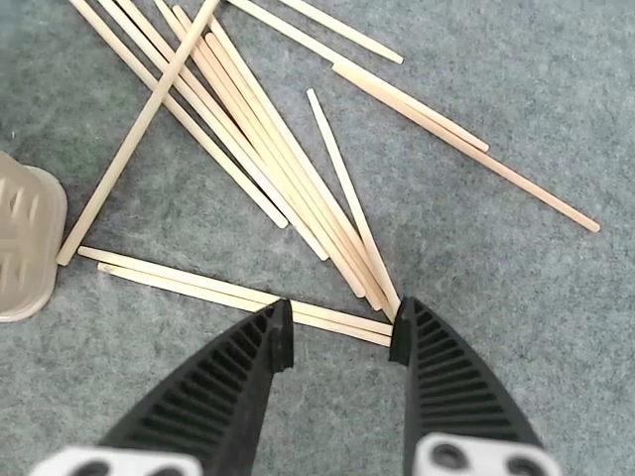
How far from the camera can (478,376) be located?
3.78 inches

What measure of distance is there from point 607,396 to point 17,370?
32.9 centimetres

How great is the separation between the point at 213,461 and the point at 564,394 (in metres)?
0.26

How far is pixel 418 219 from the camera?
262 mm

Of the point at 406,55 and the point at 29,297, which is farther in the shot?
the point at 406,55

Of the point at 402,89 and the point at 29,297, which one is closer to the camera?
the point at 29,297

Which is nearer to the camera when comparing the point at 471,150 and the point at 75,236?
the point at 75,236

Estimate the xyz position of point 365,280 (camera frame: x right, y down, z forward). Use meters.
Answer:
(0.020, 0.023, 0.244)

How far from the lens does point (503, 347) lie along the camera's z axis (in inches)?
10.48

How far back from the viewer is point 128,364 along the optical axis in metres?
0.22

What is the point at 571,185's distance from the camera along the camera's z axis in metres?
0.29

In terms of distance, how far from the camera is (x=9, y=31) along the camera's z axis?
0.750 ft

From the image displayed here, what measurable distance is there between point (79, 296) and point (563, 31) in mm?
338

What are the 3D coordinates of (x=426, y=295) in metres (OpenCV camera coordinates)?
(0.056, 0.033, 0.257)

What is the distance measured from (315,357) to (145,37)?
194mm

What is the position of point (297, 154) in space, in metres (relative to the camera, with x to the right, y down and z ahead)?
(-0.017, -0.046, 0.247)

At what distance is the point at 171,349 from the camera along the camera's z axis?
224 millimetres

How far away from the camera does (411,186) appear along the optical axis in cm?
26.4

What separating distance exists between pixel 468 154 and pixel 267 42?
136 mm

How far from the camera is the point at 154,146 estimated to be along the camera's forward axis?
0.23 m

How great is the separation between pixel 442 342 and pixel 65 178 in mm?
204
